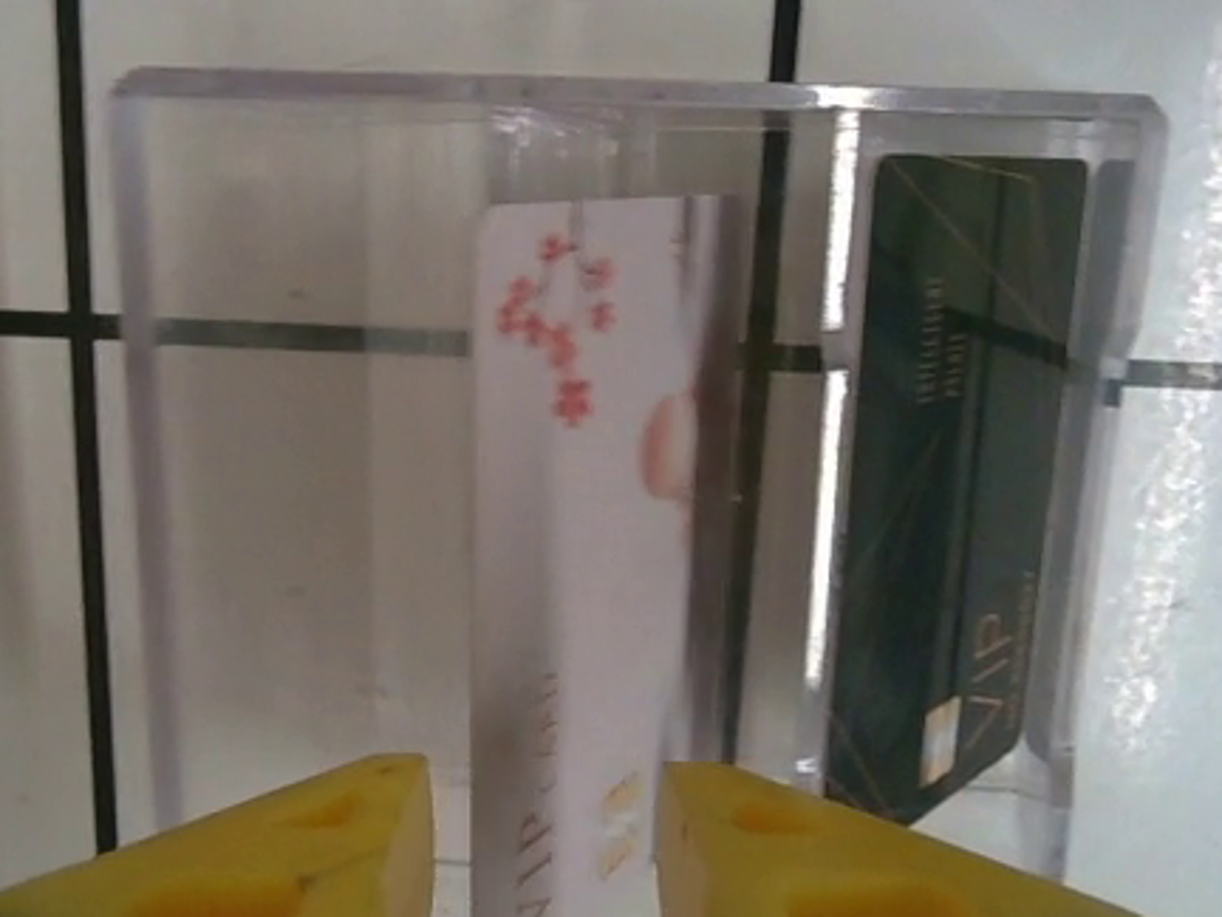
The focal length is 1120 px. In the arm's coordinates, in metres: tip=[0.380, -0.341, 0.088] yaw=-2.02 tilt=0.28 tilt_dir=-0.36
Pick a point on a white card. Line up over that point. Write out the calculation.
White card: at (592, 573)
Going straight down, the gripper lands at: (550, 679)
Offset right in the picture ≈ 0.005 m
Offset up in the picture ≈ 0.011 m
Picture right, in the arm's axes = (cos(yaw), sin(yaw)) = (cos(-2.02), sin(-2.02)) = (-0.434, -0.901)
Picture up, in the arm's axes = (-sin(yaw), cos(yaw)) = (0.901, -0.434)
Move = offset right × picture right + offset up × picture up = 0.005 × (-0.434, -0.901) + 0.011 × (0.901, -0.434) = (0.008, -0.009) m
Goal = tip + move = (0.380, -0.341) + (0.008, -0.009) = (0.388, -0.350) m
Distance to move = √(0.008² + (-0.009)²) = 0.012 m
Lined up before the move (within 0.02 m)? 0.012 < 0.02, so yes
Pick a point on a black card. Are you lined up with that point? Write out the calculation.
Black card: at (957, 488)
Going straight down, the gripper lands at: (550, 679)
Offset right in the picture ≈ 0.049 m
Offset up in the picture ≈ 0.017 m
Picture right, in the arm's axes = (cos(yaw), sin(yaw)) = (cos(-2.02), sin(-2.02)) = (-0.434, -0.901)
Picture up, in the arm's axes = (-sin(yaw), cos(yaw)) = (0.901, -0.434)
Move = offset right × picture right + offset up × picture up = 0.049 × (-0.434, -0.901) + 0.017 × (0.901, -0.434) = (-0.006, -0.052) m
Goal = tip + move = (0.380, -0.341) + (-0.006, -0.052) = (0.374, -0.393) m
Distance to move = √((-0.006)² + (-0.052)²) = 0.052 m
Lined up (within 0.02 m)? 0.052 ≥ 0.02, so no
